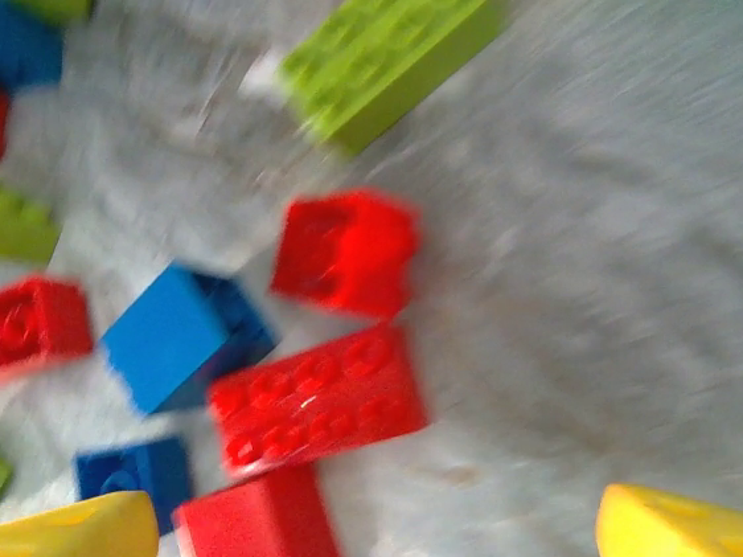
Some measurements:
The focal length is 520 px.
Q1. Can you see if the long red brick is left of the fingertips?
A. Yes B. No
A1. A.

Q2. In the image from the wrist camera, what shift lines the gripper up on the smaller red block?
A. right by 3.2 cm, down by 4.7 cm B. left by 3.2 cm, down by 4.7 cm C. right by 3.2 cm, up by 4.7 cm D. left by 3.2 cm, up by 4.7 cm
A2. B.

